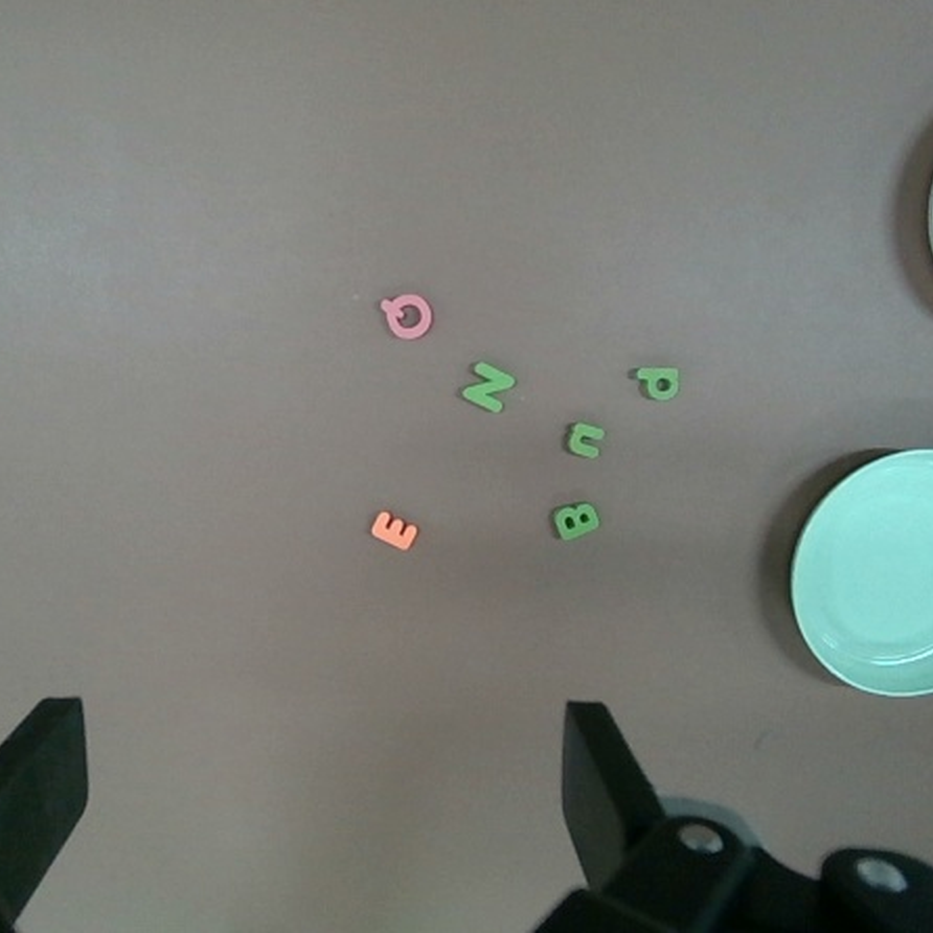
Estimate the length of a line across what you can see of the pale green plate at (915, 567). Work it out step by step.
Real size ≈ 19.6 cm
Edge pixels: (915, 450), (915, 693)
Size in pixels = 693 − 450 = 243 px
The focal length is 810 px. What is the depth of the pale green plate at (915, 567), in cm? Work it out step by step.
Depth = focal length × real size ÷ size in pixels = 810 × 19.6 ÷ 243 = 65.3 cm
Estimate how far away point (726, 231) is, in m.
0.614
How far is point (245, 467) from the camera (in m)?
0.617
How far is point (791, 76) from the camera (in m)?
0.602
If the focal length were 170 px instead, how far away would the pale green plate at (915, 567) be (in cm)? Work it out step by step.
Depth = focal length × real size ÷ size in pixels = 170 × 19.6 ÷ 243 = 13.7 cm
